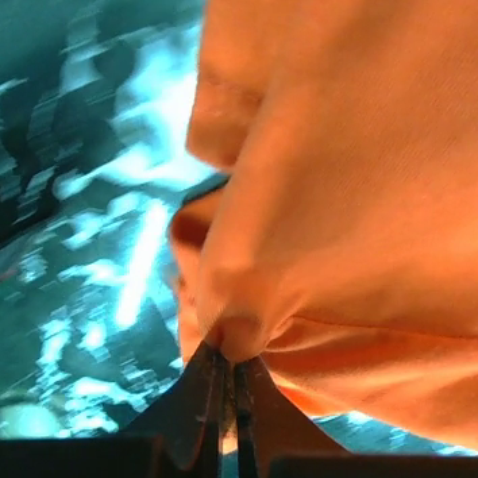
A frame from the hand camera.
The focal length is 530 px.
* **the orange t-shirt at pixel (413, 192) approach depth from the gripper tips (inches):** 0.4
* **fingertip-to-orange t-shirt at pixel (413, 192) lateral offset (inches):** right by 1.6
